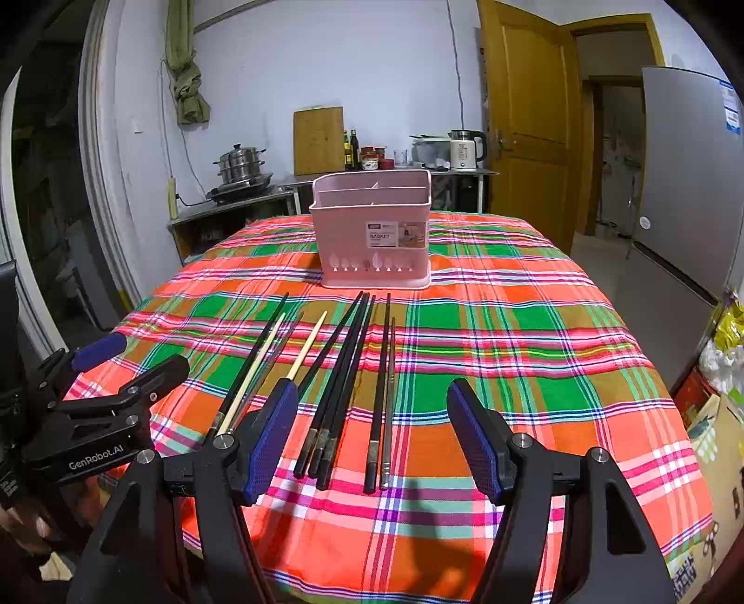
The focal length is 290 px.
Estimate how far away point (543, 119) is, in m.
1.265
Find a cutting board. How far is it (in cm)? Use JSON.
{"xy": [319, 128], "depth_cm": 149.5}
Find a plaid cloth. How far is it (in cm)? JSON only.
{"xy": [507, 315], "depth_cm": 29.4}
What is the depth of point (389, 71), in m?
1.354
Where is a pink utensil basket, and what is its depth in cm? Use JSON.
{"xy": [370, 219], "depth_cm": 32.3}
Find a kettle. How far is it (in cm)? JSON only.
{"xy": [463, 158], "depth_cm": 131.7}
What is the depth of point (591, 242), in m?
2.385
